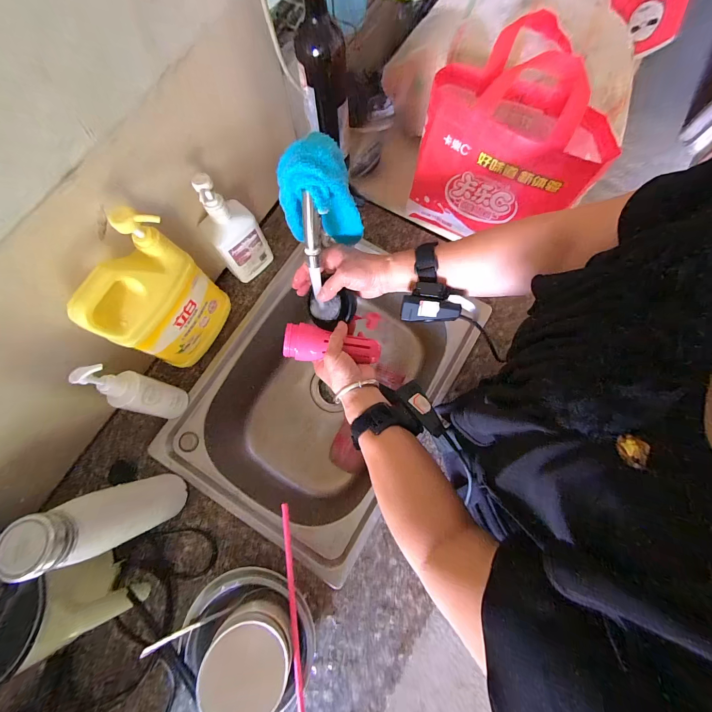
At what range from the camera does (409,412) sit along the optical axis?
359 mm

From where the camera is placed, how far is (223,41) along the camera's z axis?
0.384 metres

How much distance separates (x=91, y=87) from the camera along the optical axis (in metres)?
0.296

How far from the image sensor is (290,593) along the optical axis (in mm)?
418

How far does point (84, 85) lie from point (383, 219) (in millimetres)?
445

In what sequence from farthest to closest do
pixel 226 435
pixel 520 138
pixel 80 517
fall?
pixel 226 435
pixel 520 138
pixel 80 517

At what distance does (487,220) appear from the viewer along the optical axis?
493 mm

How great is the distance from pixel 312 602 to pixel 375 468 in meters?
0.316

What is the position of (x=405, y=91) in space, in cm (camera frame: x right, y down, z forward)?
(8.8, -46.9, 55.3)

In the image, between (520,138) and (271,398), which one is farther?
(271,398)

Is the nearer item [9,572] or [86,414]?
[9,572]

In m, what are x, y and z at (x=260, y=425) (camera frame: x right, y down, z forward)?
(-0.214, 0.156, 0.697)

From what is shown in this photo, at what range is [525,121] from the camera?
454 mm

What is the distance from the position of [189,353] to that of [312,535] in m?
0.348

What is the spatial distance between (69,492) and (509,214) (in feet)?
2.609

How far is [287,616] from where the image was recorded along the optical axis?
404mm

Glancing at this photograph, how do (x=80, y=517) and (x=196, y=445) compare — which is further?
(x=196, y=445)

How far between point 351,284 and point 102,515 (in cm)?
38.5

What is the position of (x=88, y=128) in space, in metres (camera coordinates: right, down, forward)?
(-0.266, -0.227, 0.310)

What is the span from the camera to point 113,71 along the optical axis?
30.4 centimetres

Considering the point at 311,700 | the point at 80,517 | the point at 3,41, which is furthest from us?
the point at 311,700

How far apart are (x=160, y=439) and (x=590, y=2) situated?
96.9 cm

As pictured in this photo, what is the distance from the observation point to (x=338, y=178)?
1.097 ft
